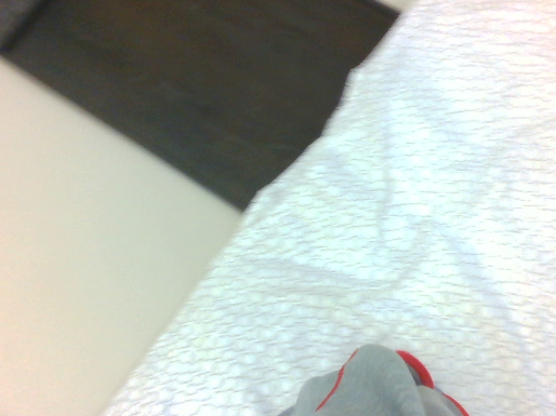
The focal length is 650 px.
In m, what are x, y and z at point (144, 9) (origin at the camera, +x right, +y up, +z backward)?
(-0.183, 0.273, -0.906)

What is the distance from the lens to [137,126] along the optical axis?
856 millimetres

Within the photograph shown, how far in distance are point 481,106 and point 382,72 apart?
125mm

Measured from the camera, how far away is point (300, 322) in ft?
2.368

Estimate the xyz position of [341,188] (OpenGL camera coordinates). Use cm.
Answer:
(7.4, 2.3, -76.5)

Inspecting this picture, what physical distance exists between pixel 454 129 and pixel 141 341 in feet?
1.443

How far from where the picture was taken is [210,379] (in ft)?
2.364

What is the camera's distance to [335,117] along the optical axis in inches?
31.70

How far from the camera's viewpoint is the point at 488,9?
0.796m

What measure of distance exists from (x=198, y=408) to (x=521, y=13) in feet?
1.942

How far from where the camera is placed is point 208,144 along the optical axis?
842mm

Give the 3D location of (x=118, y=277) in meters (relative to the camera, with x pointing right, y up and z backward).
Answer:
(-0.192, -0.083, -0.792)

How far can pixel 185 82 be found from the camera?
0.869 meters

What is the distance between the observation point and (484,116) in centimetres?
75.8

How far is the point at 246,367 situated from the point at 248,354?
0.046ft

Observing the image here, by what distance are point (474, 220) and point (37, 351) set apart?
524 millimetres

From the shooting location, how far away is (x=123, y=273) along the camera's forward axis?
79.3 centimetres

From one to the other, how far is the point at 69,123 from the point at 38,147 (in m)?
0.050
